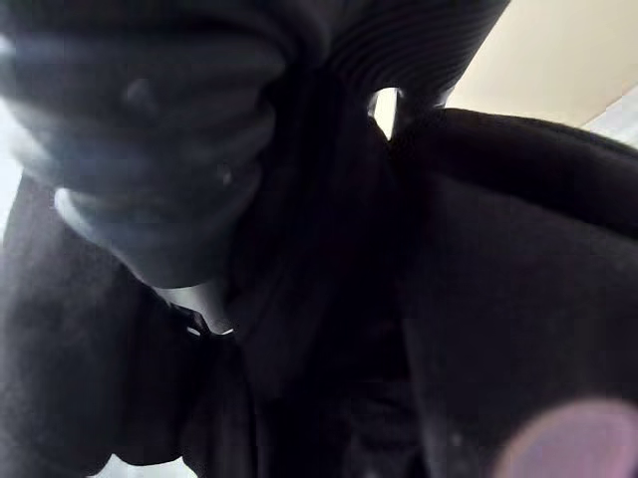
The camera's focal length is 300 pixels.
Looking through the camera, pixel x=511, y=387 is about six centimetres away.
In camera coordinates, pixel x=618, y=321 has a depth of six centimetres.
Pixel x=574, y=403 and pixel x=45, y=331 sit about thirteen centimetres from each other.
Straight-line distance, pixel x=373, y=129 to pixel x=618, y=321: seven centimetres.
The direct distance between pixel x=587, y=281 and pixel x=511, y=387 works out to three centimetres.
